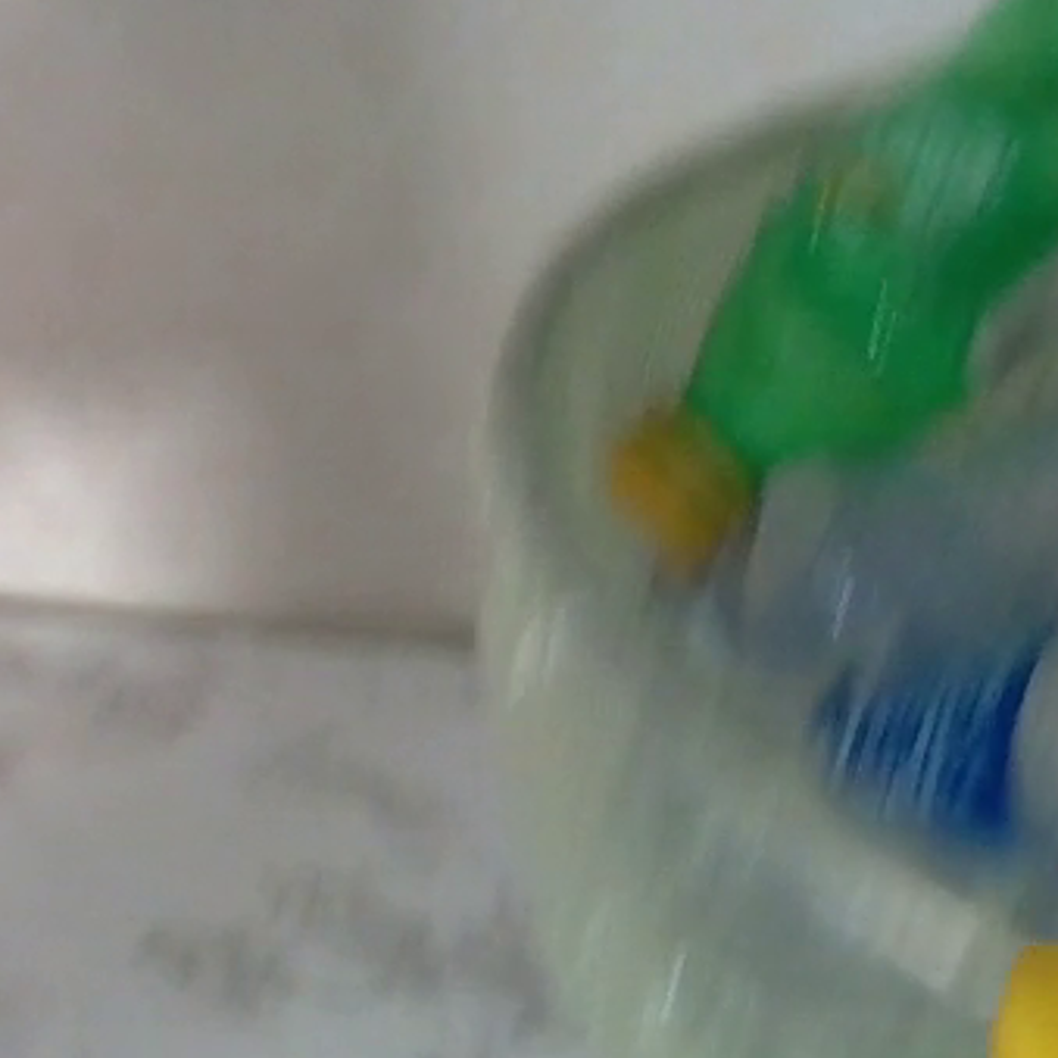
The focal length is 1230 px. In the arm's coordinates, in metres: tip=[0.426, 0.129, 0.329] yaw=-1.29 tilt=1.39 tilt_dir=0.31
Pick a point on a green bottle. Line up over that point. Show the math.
Green bottle: at (947, 241)
Where the gripper would land: below the image
Error right in the image ≈ 0.098 m
Error up in the image ≈ 0.157 m
Image right, in the arm's axes = (cos(yaw), sin(yaw)) = (cos(-1.29), sin(-1.29)) = (0.277, -0.961)
Image up, in the arm's axes = (-sin(yaw), cos(yaw)) = (0.961, 0.277)
Move = error right * image right + error up * image up = 0.098 * (0.277, -0.961) + 0.157 * (0.961, 0.277) = (0.178, -0.051) m
Target = tip + move = (0.426, 0.129) + (0.178, -0.051) = (0.604, 0.078) m
Length of the move = sqrt(0.178^2 + (-0.051)^2) = 0.185 m
Lined up before moving (within 0.02 m)? 0.185 >= 0.02, so no
